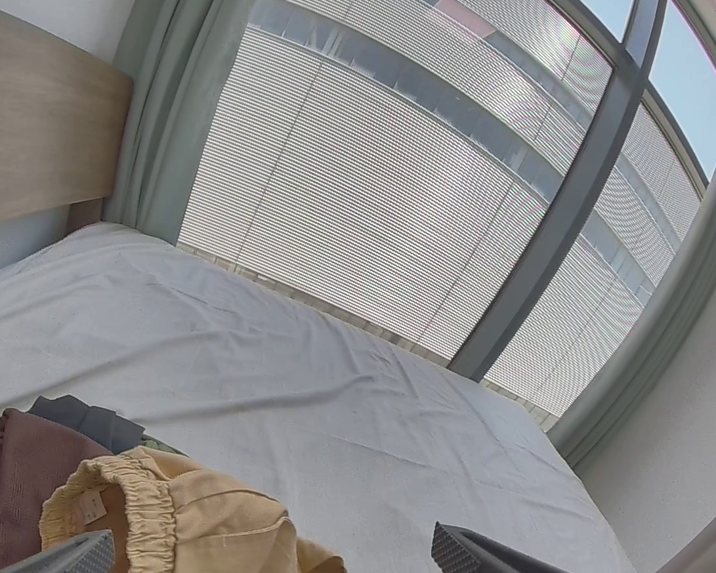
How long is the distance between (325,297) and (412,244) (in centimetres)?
40.4

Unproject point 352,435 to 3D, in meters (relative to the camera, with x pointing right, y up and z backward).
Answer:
(-0.003, -0.279, -0.610)

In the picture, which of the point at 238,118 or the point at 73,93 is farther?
the point at 238,118

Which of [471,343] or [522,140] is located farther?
[471,343]

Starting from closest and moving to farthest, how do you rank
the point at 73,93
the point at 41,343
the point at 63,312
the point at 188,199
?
the point at 41,343
the point at 63,312
the point at 73,93
the point at 188,199

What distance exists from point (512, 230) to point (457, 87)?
61.4 centimetres

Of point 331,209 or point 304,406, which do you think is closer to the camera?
point 304,406

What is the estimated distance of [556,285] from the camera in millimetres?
1504

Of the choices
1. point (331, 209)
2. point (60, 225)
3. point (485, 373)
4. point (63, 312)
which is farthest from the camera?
point (485, 373)

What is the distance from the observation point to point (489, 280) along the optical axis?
5.075 feet

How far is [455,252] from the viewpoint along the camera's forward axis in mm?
1459

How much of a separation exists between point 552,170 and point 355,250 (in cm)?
96.0

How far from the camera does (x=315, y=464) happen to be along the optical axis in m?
0.48

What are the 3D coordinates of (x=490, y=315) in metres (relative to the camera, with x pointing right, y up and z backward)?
(0.604, -0.113, -1.557)

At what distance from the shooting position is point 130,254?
2.642 ft

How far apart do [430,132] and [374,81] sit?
271 millimetres

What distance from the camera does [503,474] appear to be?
815mm

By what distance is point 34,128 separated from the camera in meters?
0.48

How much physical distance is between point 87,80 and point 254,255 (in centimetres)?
79.2

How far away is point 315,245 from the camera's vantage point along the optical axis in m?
1.30

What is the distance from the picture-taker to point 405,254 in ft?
4.60

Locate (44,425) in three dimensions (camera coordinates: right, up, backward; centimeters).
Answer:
(-29.0, -12.0, -21.0)

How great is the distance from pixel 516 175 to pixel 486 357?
77.0 centimetres
